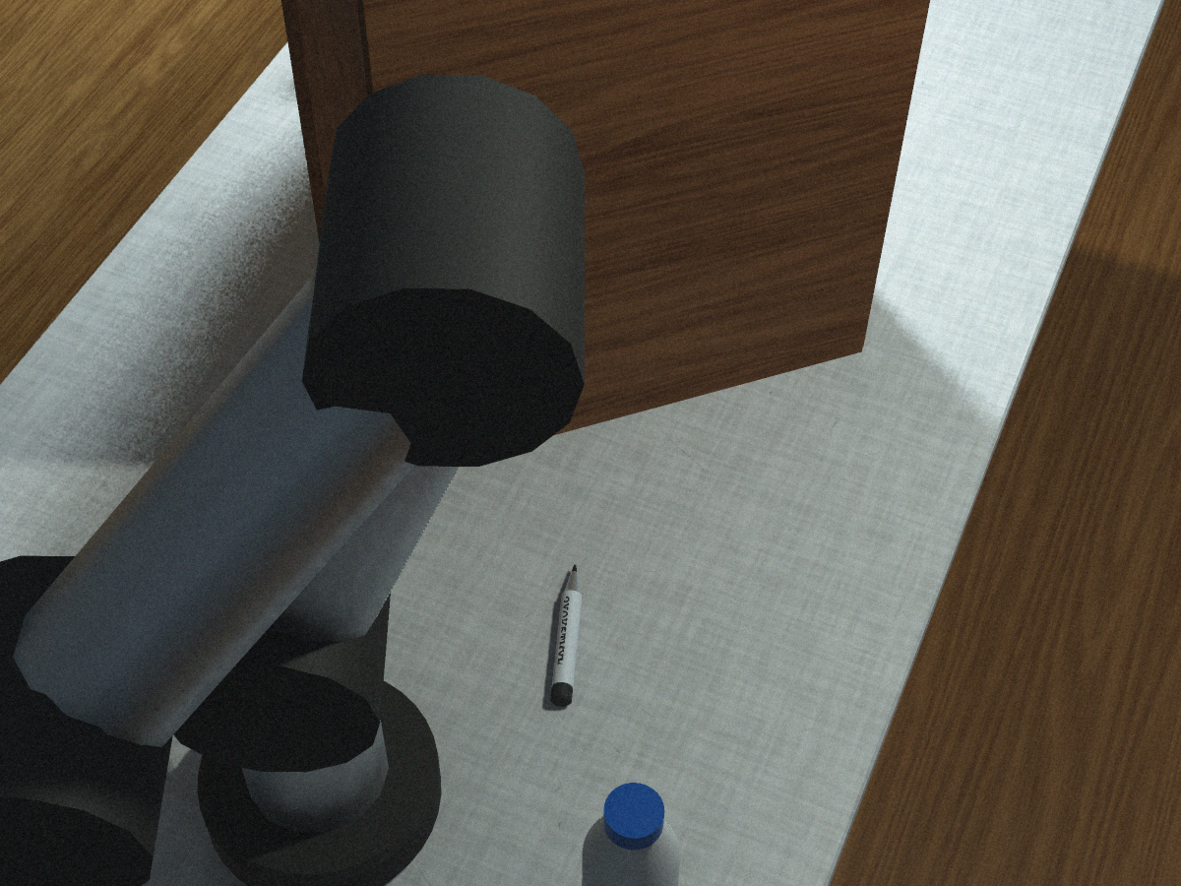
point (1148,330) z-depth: 6.9 ft
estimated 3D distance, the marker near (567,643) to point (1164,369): 3.9 ft
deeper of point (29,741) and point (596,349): point (596,349)
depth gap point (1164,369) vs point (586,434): 2.8 ft
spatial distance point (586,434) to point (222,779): 1.2 ft
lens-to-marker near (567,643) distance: 3.7 ft
